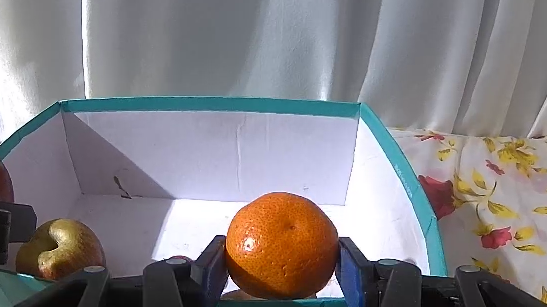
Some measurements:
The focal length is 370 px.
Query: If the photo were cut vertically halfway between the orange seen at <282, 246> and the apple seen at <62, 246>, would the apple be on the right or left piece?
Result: Left.
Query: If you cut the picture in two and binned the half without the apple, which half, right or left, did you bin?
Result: Right.
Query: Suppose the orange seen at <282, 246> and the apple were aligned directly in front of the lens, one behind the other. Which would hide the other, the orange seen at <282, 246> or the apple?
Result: The orange.
